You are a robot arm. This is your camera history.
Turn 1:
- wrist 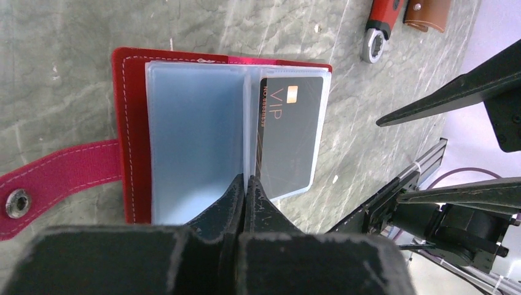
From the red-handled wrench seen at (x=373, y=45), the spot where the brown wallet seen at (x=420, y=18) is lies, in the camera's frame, 6 cm to the right, 4 cm up and 3 cm forward.
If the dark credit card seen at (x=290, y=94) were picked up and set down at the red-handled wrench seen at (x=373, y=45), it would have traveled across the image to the right.
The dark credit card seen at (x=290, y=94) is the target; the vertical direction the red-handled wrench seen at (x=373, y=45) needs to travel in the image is down.
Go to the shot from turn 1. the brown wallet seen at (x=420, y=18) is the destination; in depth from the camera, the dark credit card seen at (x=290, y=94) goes farther
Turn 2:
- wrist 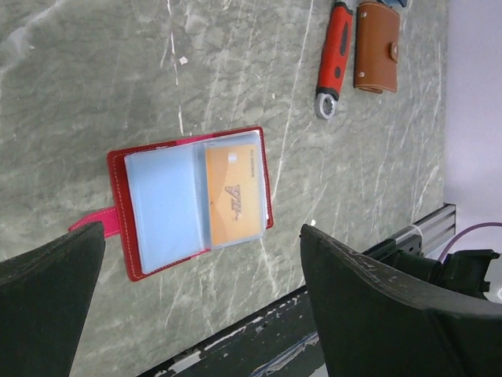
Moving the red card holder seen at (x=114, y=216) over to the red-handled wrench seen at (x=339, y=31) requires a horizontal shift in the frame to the right.
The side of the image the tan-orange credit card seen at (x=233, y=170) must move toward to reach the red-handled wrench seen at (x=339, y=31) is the right.
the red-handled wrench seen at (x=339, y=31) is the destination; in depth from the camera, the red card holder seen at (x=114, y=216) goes farther
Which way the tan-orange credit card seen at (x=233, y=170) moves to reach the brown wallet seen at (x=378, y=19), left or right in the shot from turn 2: right.
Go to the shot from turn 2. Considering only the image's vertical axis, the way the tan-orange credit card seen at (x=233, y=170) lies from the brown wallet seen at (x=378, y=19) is down.
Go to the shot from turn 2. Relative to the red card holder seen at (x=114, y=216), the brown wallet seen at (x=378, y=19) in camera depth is farther.
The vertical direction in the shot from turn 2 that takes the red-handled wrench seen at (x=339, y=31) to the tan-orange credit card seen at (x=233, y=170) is down.
